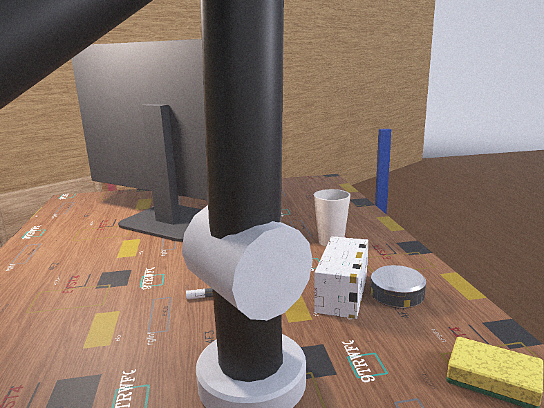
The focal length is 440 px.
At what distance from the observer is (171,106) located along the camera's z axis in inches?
37.45

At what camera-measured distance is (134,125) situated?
3.362 ft

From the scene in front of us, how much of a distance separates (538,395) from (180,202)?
0.93 metres

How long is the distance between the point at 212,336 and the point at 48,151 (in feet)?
7.37

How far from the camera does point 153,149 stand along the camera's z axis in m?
0.98

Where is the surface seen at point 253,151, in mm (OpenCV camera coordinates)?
(-17, -49, 410)

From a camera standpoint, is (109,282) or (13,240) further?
(13,240)

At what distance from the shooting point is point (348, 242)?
750 millimetres

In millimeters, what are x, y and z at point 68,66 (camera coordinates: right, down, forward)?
(-1132, -768, 2457)

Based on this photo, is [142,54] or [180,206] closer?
[142,54]

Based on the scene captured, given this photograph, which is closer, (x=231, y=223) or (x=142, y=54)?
(x=231, y=223)

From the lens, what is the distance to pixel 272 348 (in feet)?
1.60

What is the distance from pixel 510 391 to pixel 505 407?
0.02 meters

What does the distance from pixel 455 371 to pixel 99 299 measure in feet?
1.80

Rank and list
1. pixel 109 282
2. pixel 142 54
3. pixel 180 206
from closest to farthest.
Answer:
pixel 109 282 < pixel 142 54 < pixel 180 206

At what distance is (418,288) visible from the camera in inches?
26.53

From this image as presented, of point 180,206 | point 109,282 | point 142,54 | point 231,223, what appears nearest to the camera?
point 231,223

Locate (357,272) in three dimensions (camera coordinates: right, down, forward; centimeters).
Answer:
(12.6, 10.0, 64.9)

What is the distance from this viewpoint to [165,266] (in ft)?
2.76

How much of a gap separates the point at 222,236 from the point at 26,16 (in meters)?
0.26

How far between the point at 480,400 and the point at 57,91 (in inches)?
100.66

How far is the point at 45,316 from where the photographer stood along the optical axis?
69.1 centimetres

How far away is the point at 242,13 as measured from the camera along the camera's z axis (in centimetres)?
37.4
